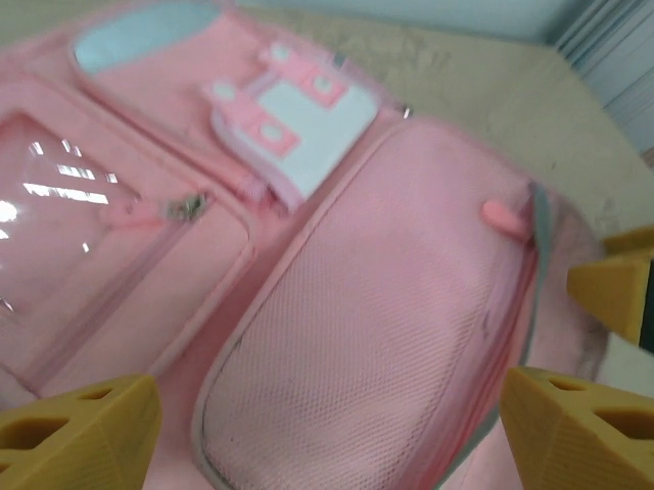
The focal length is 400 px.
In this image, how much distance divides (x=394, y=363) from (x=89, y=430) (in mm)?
126

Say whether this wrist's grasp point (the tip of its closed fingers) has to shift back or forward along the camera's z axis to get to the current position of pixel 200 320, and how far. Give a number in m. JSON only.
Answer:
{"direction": "forward", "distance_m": 0.062}

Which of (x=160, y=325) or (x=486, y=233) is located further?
(x=486, y=233)

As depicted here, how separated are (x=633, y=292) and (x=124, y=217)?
21.3 cm

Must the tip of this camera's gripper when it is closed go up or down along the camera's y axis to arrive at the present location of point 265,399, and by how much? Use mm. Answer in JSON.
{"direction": "down", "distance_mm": 24}

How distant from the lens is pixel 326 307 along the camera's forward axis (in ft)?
0.573

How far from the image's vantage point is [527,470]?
0.273 feet

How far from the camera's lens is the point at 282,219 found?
19.8cm

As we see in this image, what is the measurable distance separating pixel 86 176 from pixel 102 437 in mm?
141

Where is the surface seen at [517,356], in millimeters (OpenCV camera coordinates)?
(90, 53, 184)

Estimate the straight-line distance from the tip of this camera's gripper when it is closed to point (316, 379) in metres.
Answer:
0.066

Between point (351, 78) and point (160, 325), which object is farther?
point (351, 78)

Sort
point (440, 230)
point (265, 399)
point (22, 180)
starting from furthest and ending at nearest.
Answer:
1. point (440, 230)
2. point (22, 180)
3. point (265, 399)

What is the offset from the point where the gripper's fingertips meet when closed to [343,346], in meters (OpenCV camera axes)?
(0.008, 0.009, 0.073)

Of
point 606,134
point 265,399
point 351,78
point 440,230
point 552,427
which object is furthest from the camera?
point 606,134

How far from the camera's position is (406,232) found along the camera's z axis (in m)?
0.206

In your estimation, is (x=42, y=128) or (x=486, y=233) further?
(x=486, y=233)

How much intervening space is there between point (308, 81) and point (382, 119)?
5.6 cm

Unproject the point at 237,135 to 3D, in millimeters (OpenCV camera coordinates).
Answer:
(-44, -55, 203)

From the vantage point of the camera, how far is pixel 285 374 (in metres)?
0.154

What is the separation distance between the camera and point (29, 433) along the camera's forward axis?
7.3cm

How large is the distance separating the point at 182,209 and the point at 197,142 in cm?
4.1

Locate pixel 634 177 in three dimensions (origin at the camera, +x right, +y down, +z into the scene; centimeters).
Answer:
(44.8, -9.4, 56.7)

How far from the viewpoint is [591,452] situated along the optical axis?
0.063 metres

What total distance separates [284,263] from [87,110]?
0.121 metres

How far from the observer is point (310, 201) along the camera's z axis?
0.685 feet

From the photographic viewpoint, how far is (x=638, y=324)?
158 mm
